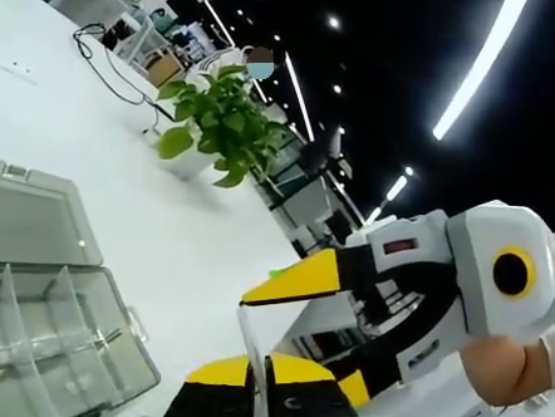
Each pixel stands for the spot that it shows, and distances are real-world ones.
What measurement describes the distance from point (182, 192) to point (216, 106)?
0.228m

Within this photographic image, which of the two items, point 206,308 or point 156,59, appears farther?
point 156,59

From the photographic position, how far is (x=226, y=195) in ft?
3.354

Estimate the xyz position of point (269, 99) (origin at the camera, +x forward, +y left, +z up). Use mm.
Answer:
(5587, 149, 2443)

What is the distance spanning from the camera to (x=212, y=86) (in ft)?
2.014

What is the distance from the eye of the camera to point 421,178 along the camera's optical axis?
155.58 inches

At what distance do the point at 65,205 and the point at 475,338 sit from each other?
0.377 m

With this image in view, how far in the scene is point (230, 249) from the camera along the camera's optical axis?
68.1 centimetres

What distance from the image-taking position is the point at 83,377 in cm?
13.9

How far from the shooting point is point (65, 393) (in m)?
0.113

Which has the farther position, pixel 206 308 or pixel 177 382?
pixel 206 308

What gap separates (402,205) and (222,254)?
499.4 cm

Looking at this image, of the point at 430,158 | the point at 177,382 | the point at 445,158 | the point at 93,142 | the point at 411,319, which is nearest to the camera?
the point at 411,319

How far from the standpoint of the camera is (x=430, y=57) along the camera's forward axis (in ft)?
7.684

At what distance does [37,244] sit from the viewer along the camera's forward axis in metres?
0.156

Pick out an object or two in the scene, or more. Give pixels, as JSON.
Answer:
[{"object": "thin clear divider", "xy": [247, 333]}]

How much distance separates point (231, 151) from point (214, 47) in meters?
5.333

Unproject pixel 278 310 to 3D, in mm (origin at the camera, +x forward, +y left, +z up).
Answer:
(705, -4, -287)
